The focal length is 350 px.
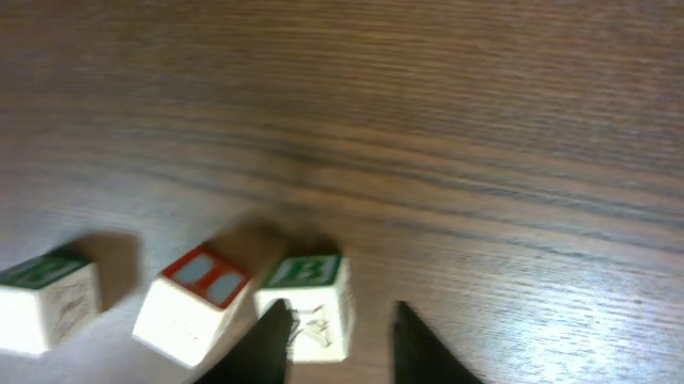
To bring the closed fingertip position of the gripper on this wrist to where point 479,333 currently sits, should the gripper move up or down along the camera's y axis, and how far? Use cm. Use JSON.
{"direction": "down", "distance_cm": 2.7}

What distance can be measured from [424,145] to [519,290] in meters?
0.072

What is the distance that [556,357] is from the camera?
0.146 metres

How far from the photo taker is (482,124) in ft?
0.424

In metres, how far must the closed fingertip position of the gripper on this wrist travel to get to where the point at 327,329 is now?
0.033

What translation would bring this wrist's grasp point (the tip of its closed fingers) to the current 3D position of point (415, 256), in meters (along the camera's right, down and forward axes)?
(0.032, -0.007, 0.050)

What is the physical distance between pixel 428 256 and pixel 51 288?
162 millimetres

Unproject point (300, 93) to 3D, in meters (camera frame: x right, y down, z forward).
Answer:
(-0.015, -0.038, 0.136)

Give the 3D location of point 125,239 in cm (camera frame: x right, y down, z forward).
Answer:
(-10.1, 2.3, 16.4)

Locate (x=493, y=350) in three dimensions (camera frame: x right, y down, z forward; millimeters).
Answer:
(67, 69, 149)

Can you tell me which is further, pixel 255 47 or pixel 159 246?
pixel 159 246

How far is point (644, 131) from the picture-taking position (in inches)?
4.80

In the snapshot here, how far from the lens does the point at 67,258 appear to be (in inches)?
6.72

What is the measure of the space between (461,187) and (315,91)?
6.8cm

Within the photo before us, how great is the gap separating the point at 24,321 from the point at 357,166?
15.4cm

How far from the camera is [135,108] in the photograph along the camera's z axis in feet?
0.485

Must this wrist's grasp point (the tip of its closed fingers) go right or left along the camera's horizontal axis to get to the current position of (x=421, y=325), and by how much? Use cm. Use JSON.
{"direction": "right", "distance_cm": 1.8}

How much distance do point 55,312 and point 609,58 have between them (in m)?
0.242

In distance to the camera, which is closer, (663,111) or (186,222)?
(663,111)

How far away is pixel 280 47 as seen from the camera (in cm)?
13.4

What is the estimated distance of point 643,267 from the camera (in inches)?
5.21

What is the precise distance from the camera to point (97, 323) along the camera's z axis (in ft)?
0.584

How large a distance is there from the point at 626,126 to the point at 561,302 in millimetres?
72

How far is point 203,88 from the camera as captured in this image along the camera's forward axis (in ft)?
0.465

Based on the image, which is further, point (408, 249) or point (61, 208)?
point (61, 208)
